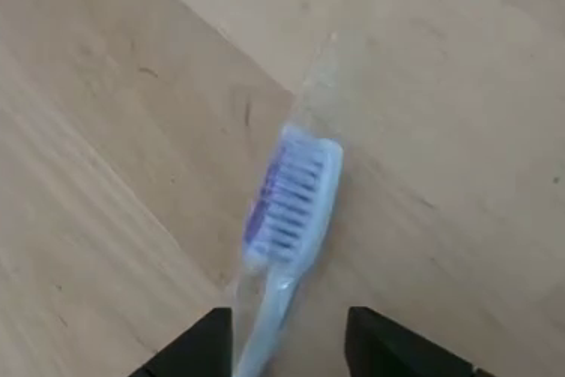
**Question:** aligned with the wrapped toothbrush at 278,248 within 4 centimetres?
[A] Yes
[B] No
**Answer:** [A] Yes

